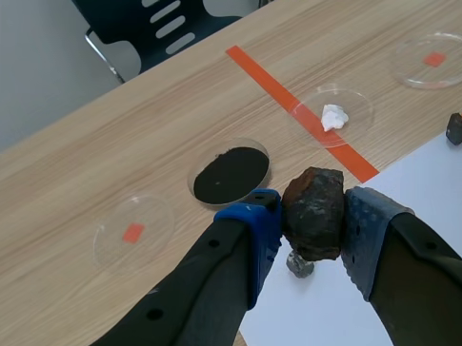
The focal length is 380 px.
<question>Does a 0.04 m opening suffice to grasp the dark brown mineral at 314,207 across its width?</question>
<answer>yep</answer>
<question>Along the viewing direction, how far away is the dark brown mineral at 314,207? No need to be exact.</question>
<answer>around 14 cm</answer>
